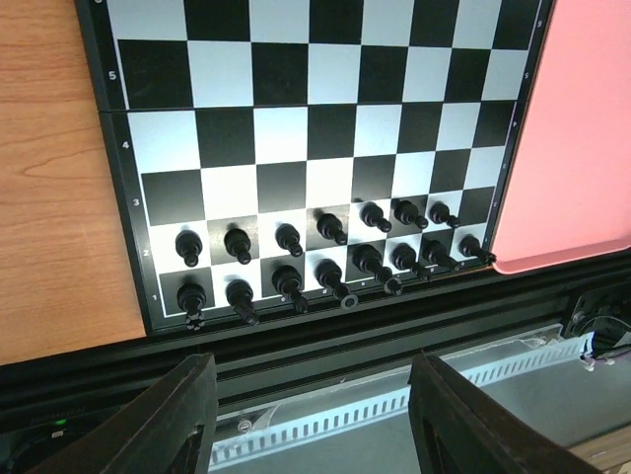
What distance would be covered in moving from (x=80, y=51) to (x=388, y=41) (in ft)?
0.54

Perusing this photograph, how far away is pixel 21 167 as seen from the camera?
200mm

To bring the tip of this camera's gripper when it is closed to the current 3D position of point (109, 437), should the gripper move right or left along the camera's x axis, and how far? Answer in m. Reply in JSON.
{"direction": "left", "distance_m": 0.031}

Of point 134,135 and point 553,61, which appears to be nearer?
point 134,135

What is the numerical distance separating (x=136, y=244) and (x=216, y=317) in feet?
0.24

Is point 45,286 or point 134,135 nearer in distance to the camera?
point 134,135

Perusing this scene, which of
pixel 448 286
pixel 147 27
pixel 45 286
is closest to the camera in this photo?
pixel 147 27

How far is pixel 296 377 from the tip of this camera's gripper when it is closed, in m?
0.26

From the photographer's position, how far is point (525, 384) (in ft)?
1.60

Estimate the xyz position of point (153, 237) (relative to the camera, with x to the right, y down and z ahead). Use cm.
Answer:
(-9.2, -0.1, 22.4)

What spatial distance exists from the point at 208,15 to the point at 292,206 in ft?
0.37

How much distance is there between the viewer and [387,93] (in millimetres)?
236

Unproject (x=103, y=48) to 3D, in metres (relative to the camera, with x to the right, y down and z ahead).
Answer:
(-0.097, -0.088, 0.177)

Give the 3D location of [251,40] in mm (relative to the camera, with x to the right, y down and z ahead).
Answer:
(-31, -102, 198)

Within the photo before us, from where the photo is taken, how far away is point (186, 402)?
0.07 metres

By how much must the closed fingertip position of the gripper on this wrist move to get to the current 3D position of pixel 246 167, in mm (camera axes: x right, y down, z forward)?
(-39, -76, 130)

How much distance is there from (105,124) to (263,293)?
0.459 ft

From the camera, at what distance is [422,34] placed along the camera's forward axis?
0.23m

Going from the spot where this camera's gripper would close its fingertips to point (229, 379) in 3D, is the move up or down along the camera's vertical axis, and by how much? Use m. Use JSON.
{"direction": "down", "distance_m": 0.081}

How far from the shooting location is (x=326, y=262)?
0.898 ft

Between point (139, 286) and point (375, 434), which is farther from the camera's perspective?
point (375, 434)

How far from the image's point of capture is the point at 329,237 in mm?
256

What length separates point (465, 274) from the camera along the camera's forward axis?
0.38 meters

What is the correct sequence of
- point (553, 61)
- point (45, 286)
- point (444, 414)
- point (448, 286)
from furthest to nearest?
point (448, 286)
point (553, 61)
point (45, 286)
point (444, 414)

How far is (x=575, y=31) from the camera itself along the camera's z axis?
0.28 metres

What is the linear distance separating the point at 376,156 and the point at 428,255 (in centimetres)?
9.7

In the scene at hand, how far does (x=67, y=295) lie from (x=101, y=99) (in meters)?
0.12
